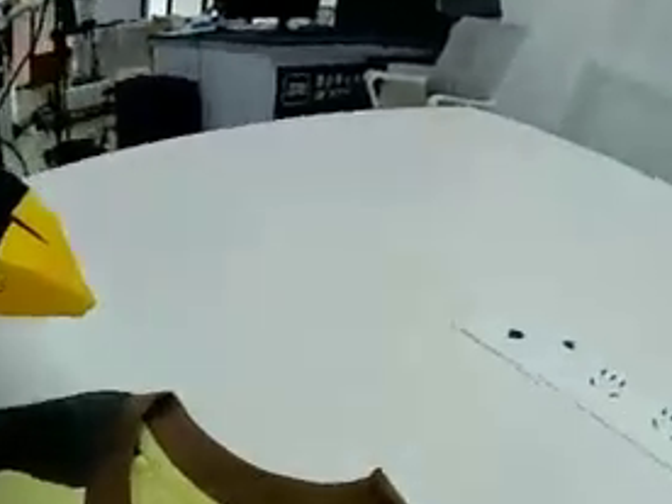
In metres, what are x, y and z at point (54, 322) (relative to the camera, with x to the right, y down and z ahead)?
(-0.163, 0.033, 0.263)

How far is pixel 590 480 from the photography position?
0.605 feet

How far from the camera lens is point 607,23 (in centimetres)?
193.6

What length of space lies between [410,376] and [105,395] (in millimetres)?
143

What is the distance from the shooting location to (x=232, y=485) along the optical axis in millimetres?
170

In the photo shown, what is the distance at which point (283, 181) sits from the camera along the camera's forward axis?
47.4 cm

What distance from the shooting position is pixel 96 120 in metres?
3.58

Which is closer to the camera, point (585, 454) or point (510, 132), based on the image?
point (585, 454)

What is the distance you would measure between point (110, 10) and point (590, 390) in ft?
20.84

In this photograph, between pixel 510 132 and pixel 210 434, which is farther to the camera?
pixel 510 132

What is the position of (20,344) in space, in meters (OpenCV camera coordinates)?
(-0.177, 0.042, 0.244)

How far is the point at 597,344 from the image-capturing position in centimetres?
27.6

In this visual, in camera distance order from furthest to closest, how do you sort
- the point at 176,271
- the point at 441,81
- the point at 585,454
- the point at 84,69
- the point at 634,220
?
the point at 84,69, the point at 441,81, the point at 634,220, the point at 176,271, the point at 585,454

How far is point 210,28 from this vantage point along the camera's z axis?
2.43 meters

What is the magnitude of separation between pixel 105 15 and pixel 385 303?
6202 millimetres

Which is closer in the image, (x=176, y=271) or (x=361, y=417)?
(x=361, y=417)

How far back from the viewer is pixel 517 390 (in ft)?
0.77

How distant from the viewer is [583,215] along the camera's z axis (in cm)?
47.8

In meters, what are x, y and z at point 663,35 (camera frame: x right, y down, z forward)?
(1.432, -1.079, 1.852)

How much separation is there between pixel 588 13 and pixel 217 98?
1.71 meters

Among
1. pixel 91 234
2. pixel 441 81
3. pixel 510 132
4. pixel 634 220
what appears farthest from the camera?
pixel 441 81

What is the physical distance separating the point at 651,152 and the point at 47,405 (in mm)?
983

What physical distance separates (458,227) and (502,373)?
0.18m
